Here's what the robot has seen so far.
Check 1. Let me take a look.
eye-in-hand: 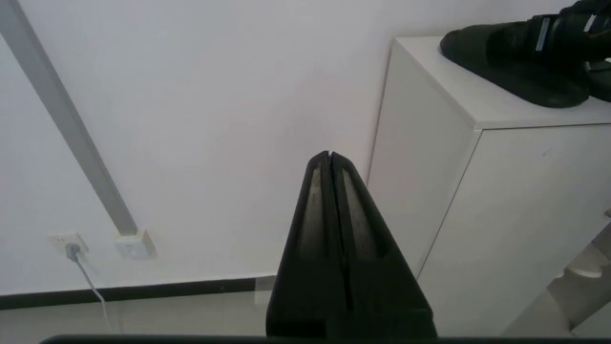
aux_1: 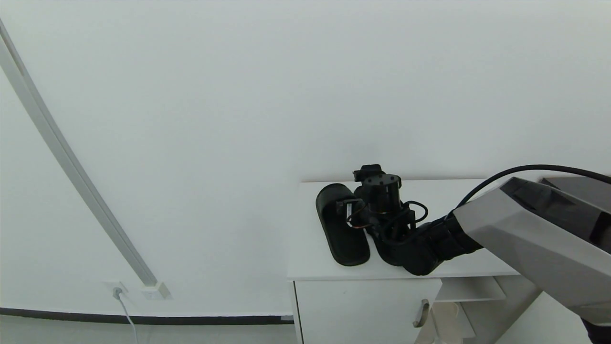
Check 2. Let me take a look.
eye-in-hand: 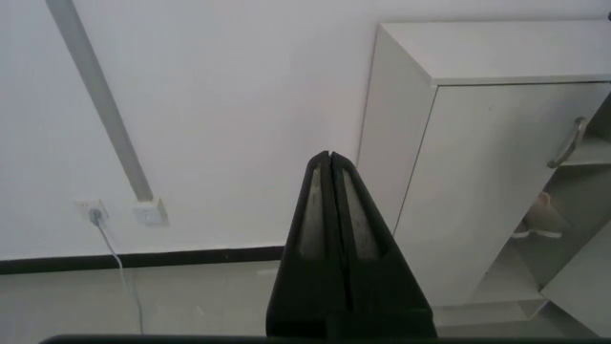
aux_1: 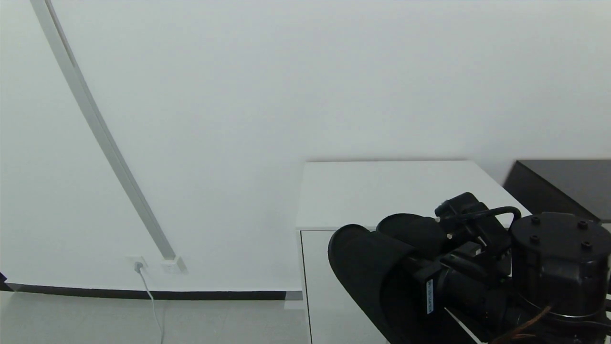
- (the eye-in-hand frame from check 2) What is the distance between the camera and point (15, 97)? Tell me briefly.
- Point (15, 97) sits about 0.620 m away.
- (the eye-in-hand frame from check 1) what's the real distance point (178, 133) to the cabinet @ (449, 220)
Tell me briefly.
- Estimated: 0.471 m.
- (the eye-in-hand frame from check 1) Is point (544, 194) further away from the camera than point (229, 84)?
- No
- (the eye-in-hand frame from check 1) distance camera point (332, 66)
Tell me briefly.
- 0.520 m or so.
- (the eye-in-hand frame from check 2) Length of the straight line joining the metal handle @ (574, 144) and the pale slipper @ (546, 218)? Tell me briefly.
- Best guess: 0.382 m.
